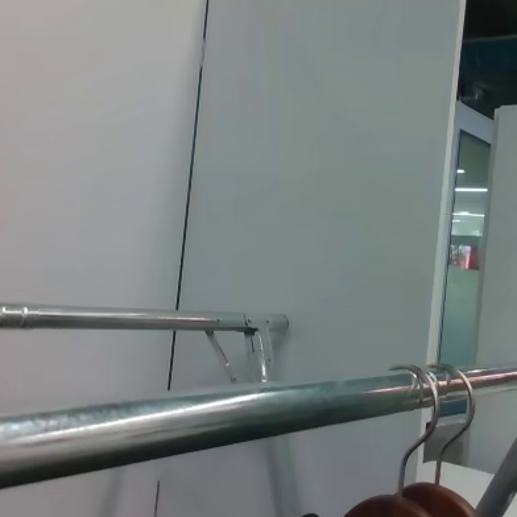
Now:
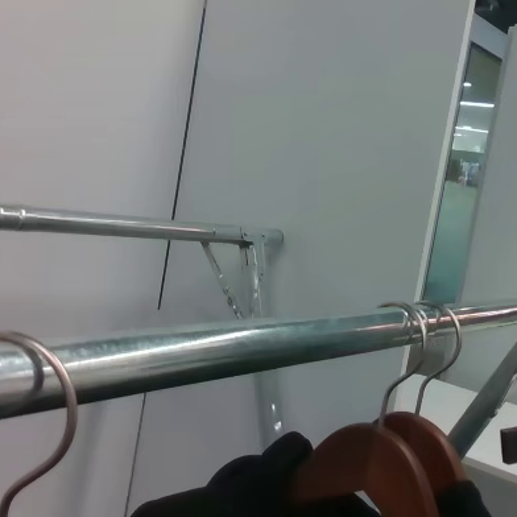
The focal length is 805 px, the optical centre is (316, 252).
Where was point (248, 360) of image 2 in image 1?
[255, 424]
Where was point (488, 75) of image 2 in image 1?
[480, 161]
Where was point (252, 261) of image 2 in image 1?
[258, 348]
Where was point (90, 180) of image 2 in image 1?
[92, 277]
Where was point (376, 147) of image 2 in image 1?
[374, 224]
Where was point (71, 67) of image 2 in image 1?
[70, 169]
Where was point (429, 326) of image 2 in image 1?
[440, 389]
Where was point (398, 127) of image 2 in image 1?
[394, 203]
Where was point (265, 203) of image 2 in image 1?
[268, 289]
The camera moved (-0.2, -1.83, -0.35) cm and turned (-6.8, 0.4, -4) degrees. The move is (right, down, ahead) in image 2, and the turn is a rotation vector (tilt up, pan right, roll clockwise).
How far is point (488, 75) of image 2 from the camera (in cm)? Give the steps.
In image 1: (480, 161)
Lens distortion: small
Without the rotation = (480, 161) rotated by (6.8, -0.4, 4) degrees = (487, 75)
Shift in x = 487 − 488 = -1 px, too small to triangulate
Estimated depth ≈ 488.0 cm
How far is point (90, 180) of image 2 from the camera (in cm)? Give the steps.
In image 1: (92, 277)
Lens distortion: small
Without the rotation = (92, 277) rotated by (6.8, -0.4, 4) degrees = (87, 165)
Shift in y = 165 − 180 = -15 px
Pixels from centre = 165 − 252 = -87 px
Depth = (focal length × move down − pixels from centre × move ahead) ÷ shift = (805 × (-1.83) − (-87) × (-0.35)) ÷ (-15) = (-1473.15 − 30.45) ÷ (-15) = -1503.6 ÷ (-15) = 100.2 cm
